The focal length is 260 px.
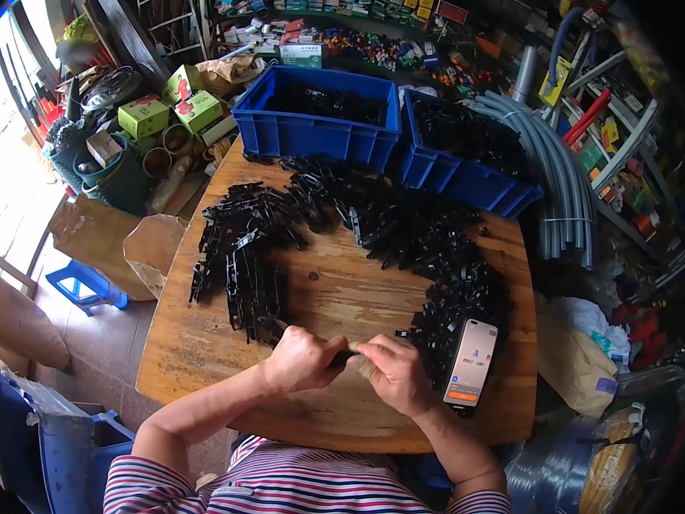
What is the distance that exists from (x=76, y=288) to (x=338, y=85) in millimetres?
1576

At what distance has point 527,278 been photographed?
49.9cm

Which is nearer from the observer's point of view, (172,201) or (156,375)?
(156,375)

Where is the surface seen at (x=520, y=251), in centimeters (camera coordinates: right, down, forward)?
(43.2, -1.7, 52.8)

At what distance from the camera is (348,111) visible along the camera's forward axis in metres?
0.563

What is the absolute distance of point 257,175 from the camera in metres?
0.520

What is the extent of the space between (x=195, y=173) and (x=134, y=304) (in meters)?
0.775

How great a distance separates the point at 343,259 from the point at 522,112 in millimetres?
857

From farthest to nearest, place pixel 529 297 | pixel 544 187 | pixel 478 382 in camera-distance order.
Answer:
1. pixel 544 187
2. pixel 529 297
3. pixel 478 382

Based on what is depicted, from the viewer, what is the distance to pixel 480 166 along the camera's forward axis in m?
0.450

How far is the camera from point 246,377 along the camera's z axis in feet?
0.930

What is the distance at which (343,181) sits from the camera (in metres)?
0.506

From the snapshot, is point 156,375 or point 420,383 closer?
point 420,383

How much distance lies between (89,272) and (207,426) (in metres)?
1.118

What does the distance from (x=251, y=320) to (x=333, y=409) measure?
184mm

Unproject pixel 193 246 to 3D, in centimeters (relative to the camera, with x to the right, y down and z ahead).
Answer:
(-26.9, -2.1, 42.2)

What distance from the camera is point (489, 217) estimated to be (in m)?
0.560

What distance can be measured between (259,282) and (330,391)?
0.194m

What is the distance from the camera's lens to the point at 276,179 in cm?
51.8

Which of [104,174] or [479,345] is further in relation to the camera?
[104,174]

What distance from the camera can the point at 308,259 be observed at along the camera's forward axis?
445 mm

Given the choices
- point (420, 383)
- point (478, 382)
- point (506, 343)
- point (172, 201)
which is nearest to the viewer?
point (420, 383)

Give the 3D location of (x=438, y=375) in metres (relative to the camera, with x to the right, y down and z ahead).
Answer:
(0.157, 0.186, 0.371)
